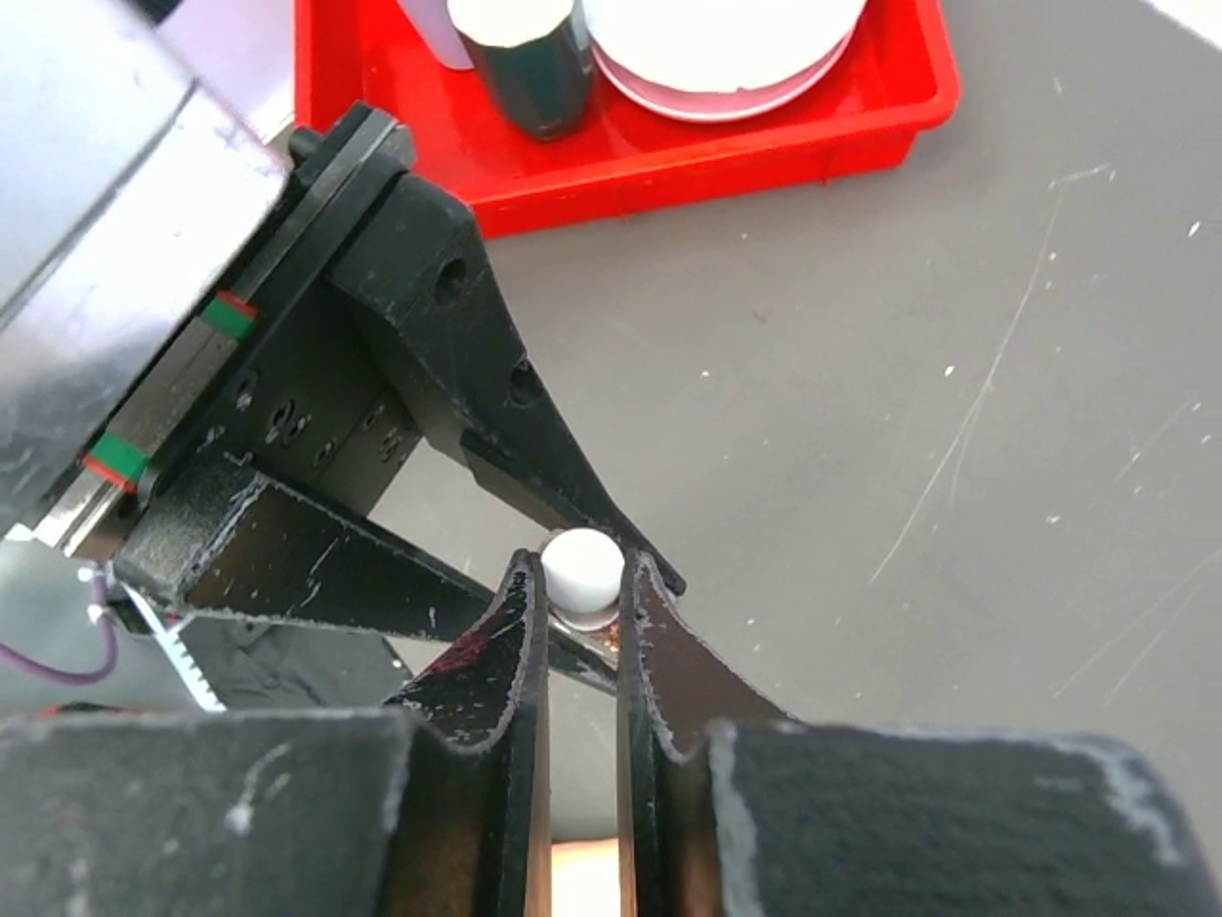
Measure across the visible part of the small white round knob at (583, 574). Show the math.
Actual size ~ 1.7 cm
Opposite edges: (583, 530), (583, 629)
Size in pixels = 629 - 530 = 99 px
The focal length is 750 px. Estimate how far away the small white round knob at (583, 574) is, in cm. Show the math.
Distance = focal length * actual size / size in pixels = 750 * 1.7 / 99 = 12.9 cm
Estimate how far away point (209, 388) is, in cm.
10.0
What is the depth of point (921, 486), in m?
0.480
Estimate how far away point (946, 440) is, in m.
0.484
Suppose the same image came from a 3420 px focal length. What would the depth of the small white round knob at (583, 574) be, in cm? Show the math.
Distance = focal length * actual size / size in pixels = 3420 * 1.7 / 99 = 58.7 cm
